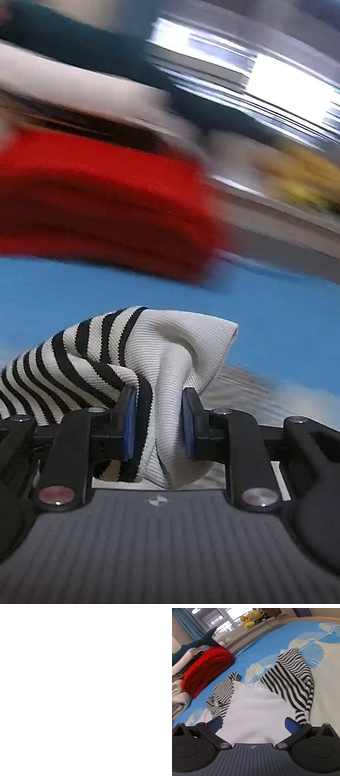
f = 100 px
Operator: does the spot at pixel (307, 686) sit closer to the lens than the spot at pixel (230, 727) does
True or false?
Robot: True.
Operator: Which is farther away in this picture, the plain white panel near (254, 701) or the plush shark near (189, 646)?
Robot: The plush shark, it's more distant.
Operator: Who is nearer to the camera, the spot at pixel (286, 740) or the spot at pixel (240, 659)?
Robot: It's the spot at pixel (286, 740).
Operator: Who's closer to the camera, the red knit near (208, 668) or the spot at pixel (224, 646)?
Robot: The red knit near (208, 668) is in front.
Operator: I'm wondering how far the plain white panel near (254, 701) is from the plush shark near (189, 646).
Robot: Around 0.978 m, point to point.
